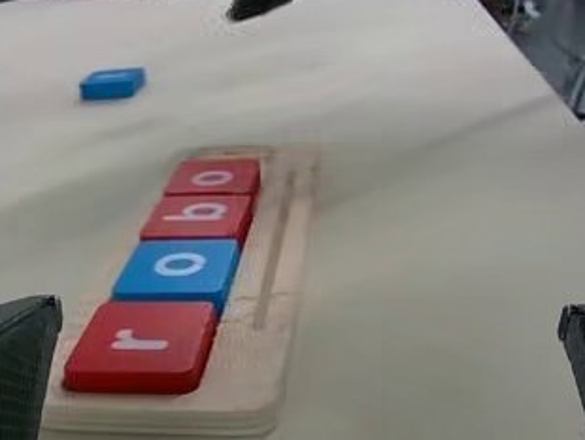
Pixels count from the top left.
closest between pixel (187, 304) and pixel (431, 201): pixel (187, 304)
closer: pixel (210, 323) or pixel (444, 153): pixel (210, 323)
pixel (216, 155) vs pixel (295, 304) depth delta: 0.125 m
pixel (142, 182) camera distance: 0.338 m
straight-line distance pixel (444, 153) to pixel (295, 304): 0.147 m
